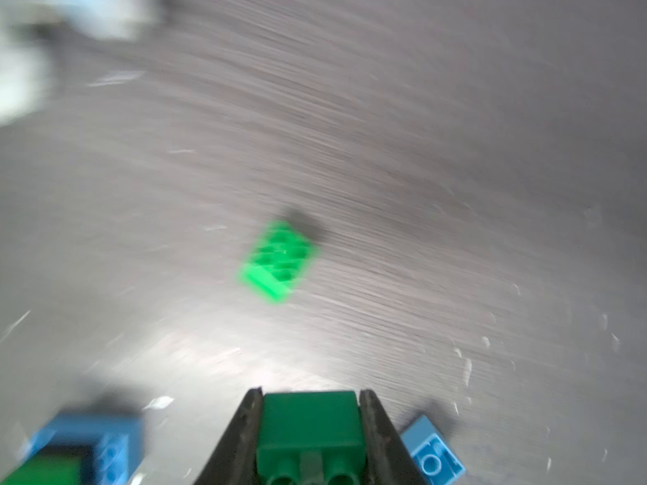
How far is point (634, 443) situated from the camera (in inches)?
8.40

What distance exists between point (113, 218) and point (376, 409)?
206 mm

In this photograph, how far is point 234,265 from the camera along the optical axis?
0.645 feet

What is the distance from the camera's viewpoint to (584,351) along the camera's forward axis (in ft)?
0.683

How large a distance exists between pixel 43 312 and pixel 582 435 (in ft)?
1.322

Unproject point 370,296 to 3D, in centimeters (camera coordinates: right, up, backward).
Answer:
(3.3, -3.6, -20.1)

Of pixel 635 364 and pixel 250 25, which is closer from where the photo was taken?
pixel 250 25

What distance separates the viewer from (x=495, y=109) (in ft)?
0.644

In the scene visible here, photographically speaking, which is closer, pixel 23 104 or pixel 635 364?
pixel 23 104

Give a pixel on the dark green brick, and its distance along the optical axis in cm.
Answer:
(310,429), 8.1 cm

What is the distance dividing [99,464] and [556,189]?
35.7cm

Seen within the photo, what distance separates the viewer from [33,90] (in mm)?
172

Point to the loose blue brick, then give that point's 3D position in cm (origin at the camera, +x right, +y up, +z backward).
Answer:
(431, 451), at (7.2, -13.1, -18.8)

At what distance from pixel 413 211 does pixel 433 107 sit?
0.221ft

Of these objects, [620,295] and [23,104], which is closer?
[23,104]

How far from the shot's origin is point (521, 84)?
0.196 metres

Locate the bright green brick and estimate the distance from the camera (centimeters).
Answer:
(277,259), 17.6 centimeters

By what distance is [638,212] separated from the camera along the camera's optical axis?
20.4cm

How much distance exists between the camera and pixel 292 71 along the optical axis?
190mm

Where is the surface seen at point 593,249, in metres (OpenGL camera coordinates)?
(0.192, -0.005, -0.204)
